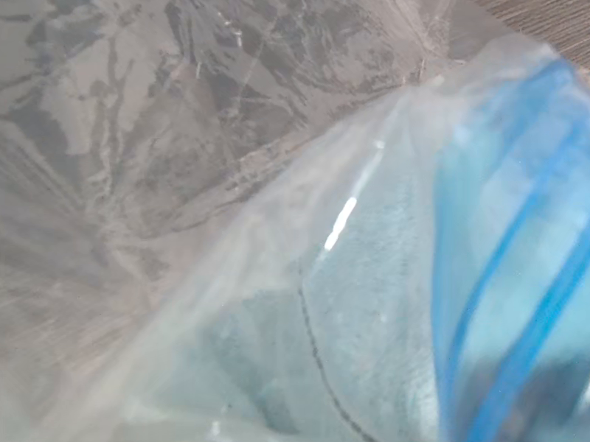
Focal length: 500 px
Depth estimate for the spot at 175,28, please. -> Looks like 25.5 cm.
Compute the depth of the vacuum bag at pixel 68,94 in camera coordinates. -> 24.3 cm or so.
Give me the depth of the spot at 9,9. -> Approximately 24.5 cm.
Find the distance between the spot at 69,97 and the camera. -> Roughly 24.3 cm.
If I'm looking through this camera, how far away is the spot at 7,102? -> Depth: 24.0 cm.
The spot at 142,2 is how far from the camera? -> Its depth is about 25.4 cm.
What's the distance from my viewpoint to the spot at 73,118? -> Estimated at 24.2 cm.
